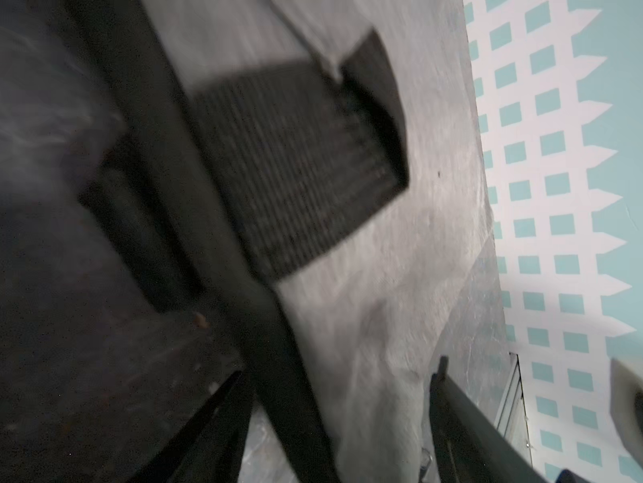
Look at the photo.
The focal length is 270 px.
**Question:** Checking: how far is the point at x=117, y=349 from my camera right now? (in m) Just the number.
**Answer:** 0.084

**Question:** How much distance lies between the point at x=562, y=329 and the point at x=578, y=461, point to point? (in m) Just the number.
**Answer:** 0.214

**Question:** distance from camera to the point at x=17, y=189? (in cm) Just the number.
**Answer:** 7.2

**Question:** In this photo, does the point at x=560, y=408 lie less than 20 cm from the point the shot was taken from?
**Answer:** no

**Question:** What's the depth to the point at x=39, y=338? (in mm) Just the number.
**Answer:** 73

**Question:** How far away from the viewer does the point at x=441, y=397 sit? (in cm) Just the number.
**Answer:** 8.1

